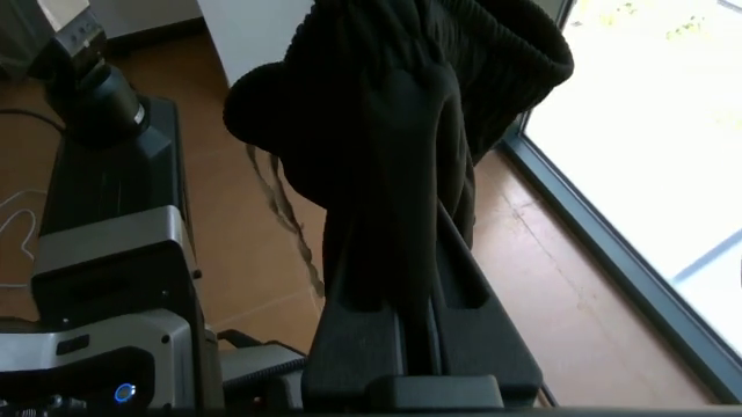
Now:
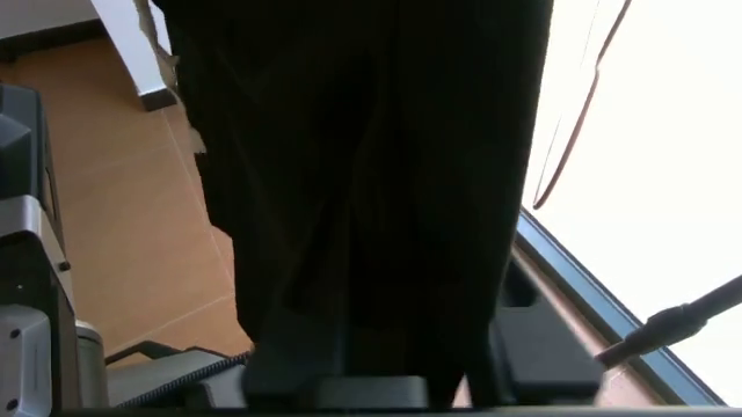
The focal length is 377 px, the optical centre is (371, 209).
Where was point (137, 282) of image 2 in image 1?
[222, 268]
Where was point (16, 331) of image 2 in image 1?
[166, 337]
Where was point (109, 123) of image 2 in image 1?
[204, 116]
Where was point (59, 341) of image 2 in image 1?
[199, 347]
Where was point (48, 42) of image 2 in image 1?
[157, 39]
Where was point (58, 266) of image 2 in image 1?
[193, 274]
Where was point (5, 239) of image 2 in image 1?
[154, 246]
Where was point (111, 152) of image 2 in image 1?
[205, 143]
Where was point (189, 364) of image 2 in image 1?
[269, 355]
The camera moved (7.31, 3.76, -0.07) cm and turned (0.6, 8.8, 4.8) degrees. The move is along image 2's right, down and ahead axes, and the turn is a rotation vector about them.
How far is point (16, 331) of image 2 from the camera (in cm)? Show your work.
Same point in image 1: (166, 337)
Lens distortion: too large to triangulate
Estimated depth ≈ 32.4 cm
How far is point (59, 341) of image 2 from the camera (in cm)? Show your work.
Same point in image 1: (199, 347)
Lens distortion: too large to triangulate
Estimated depth ≈ 33.9 cm
